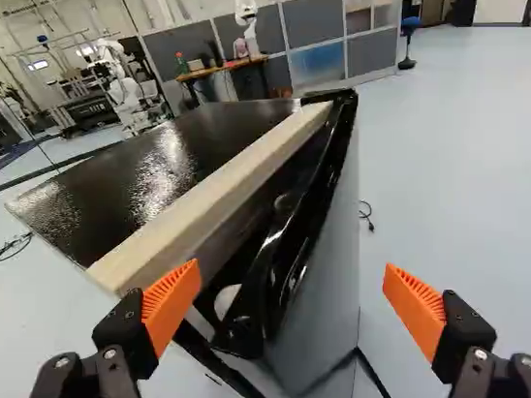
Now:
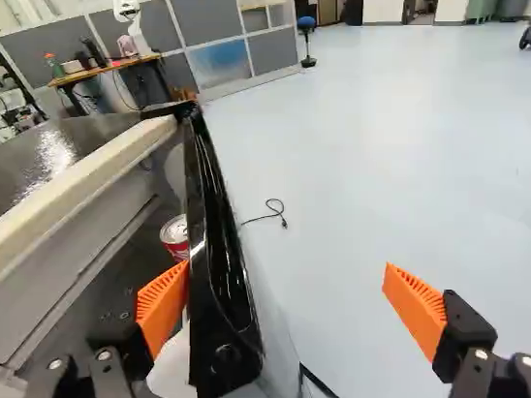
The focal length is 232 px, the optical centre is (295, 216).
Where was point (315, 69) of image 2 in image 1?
[413, 71]
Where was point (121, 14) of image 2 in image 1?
[242, 17]
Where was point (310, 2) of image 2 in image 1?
[414, 2]
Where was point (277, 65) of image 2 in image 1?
[372, 67]
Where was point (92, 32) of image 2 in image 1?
[214, 35]
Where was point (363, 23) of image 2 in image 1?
[474, 24]
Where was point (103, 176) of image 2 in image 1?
[288, 149]
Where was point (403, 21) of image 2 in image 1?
[524, 23]
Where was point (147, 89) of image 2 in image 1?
[251, 88]
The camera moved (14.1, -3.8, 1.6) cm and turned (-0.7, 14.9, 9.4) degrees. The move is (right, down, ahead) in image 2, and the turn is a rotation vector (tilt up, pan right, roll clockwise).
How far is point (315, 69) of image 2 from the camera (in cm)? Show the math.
In image 1: (413, 71)
Lens distortion: small
Corrected for the turn = (413, 71) rotated by (0.7, -14.9, -9.4) degrees = (323, 67)
Disparity in x = 323 - 315 = 8 px, too small to triangulate
Depth by eye ~ 391.4 cm
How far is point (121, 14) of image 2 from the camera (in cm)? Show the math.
In image 1: (242, 17)
Lens distortion: too large to triangulate
Depth by eye ~ 192.9 cm
